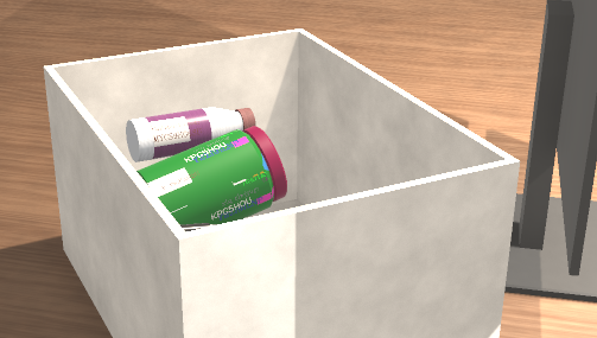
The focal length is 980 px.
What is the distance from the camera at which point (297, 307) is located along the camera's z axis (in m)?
0.766

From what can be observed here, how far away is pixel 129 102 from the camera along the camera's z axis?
106.4cm

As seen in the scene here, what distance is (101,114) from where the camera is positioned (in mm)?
1054

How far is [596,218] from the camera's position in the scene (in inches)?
45.87

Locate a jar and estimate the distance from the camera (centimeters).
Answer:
[220, 178], 91.9 centimeters

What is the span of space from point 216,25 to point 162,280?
117.5 centimetres

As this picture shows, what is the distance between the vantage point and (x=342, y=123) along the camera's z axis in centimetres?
107.0

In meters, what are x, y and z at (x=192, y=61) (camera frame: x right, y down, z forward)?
(-0.116, -0.119, 1.079)

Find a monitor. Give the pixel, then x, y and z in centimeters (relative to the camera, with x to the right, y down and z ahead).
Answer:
(576, 113), at (25.1, -5.1, 89.1)

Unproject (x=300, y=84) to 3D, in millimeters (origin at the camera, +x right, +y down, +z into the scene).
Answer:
(3, -99, 1146)

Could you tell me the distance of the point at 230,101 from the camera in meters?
1.121

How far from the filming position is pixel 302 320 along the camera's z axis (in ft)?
2.539

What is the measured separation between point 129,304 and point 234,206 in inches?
5.44

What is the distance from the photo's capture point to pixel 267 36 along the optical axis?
1109 millimetres

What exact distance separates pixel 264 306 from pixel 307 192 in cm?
44.4
